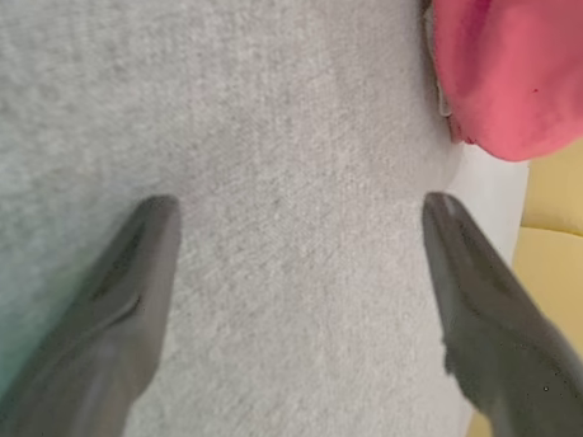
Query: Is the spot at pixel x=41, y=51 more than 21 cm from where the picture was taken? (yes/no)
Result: No.
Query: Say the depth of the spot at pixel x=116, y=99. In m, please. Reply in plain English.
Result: In camera coordinates, the spot at pixel x=116, y=99 has a depth of 0.099 m.
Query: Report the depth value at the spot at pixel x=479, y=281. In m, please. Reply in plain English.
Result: From the viewpoint of this photo, the spot at pixel x=479, y=281 is 0.085 m away.
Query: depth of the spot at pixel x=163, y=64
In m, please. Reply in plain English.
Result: Measured from the camera, the spot at pixel x=163, y=64 is 0.108 m away.
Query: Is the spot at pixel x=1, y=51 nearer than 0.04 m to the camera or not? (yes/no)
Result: No.
